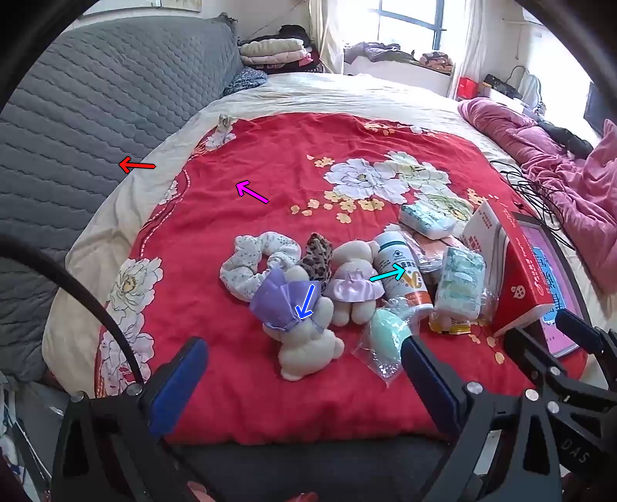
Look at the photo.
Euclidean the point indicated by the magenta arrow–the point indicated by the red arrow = 39.6 cm
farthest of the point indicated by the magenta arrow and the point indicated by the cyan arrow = the point indicated by the magenta arrow
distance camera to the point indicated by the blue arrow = 19.3 cm
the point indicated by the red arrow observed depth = 43.9 cm
